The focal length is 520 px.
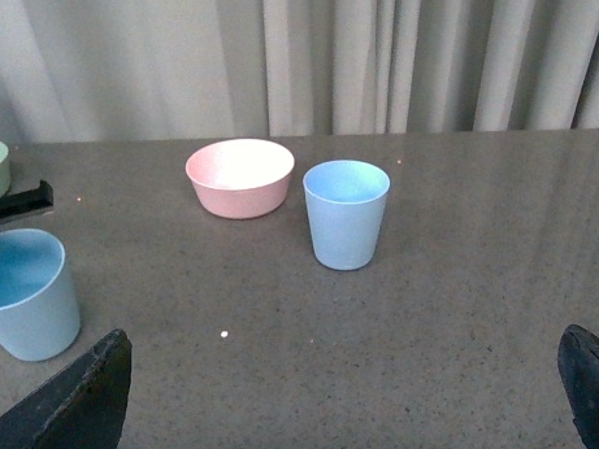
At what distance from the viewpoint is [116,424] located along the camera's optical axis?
0.092 metres

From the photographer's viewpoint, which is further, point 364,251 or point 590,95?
point 590,95

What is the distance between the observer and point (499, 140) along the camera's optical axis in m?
0.725

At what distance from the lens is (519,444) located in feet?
1.108

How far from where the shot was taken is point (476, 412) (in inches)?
14.12

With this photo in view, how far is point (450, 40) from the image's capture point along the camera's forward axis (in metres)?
0.686

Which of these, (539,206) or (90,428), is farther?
(539,206)

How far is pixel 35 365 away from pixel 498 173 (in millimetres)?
544

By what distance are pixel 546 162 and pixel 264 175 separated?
365 mm

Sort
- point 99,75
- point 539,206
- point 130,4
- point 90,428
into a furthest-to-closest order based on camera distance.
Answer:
point 99,75
point 130,4
point 539,206
point 90,428

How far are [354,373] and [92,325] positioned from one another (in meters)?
0.221

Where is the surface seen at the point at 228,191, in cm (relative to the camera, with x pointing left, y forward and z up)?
(7.4, 53.5, 3.4)

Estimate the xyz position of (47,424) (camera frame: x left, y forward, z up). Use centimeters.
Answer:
(3.5, 7.2, -2.8)

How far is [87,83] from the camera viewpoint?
27.92 inches

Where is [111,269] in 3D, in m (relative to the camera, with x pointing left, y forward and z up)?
(0.181, 0.495, -0.043)

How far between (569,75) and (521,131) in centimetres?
9.6

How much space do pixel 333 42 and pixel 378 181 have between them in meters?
0.289

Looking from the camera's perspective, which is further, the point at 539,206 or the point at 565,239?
the point at 539,206

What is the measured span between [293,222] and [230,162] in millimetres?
129

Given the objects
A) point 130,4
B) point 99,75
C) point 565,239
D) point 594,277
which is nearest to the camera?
point 594,277

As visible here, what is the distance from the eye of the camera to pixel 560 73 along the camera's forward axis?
2.294 ft

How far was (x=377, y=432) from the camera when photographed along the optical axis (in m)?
0.346

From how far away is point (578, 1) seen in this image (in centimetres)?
64.1
